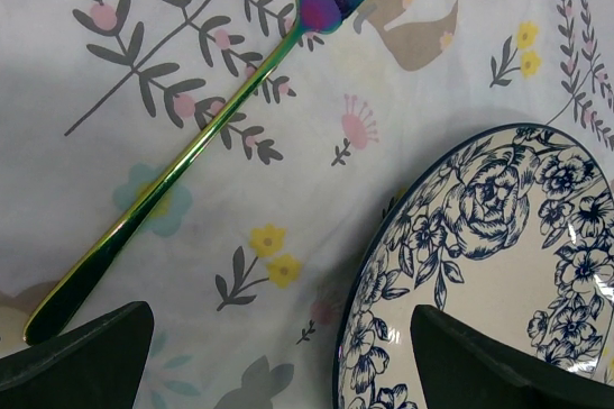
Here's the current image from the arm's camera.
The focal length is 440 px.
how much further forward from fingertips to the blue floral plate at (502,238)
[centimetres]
8.0 centimetres.
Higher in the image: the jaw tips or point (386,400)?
The jaw tips.
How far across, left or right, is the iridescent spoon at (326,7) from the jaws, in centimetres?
Right 1.6 centimetres.
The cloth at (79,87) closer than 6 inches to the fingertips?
Yes.
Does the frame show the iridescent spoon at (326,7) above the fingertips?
Yes.
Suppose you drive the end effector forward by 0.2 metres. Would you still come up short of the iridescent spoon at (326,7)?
No.
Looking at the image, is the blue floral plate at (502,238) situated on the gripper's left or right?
Right.
